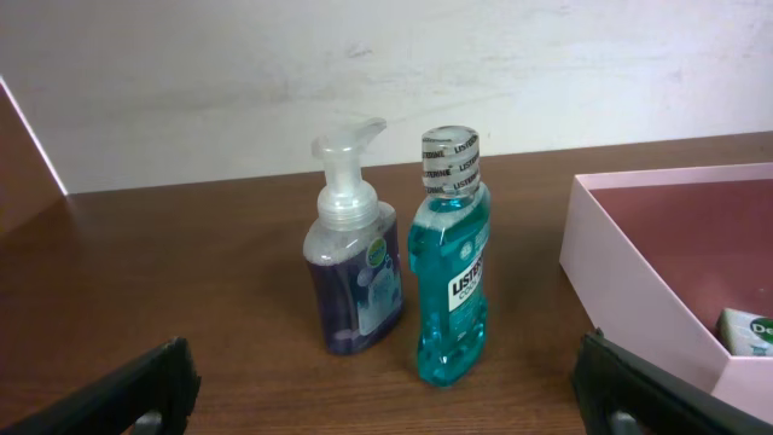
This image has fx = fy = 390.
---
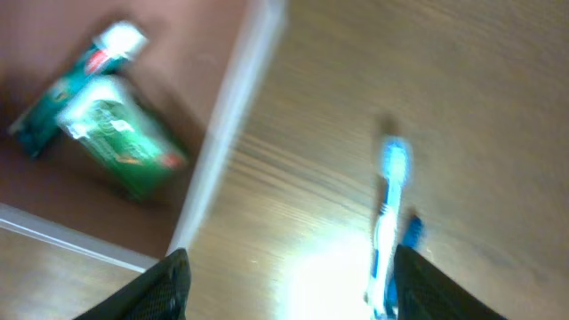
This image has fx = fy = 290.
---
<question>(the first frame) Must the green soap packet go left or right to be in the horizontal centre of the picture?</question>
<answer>Left.</answer>
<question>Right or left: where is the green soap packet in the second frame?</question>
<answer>Left.</answer>
